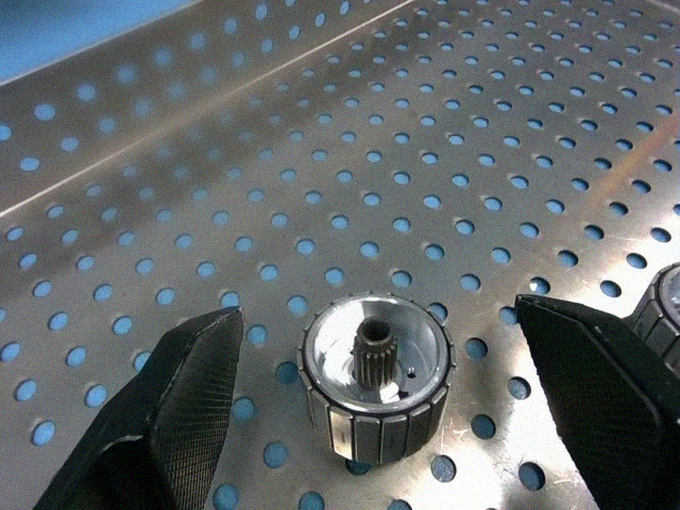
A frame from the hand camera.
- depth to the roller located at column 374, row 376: 0.092 m
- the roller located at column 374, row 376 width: 0.034 m
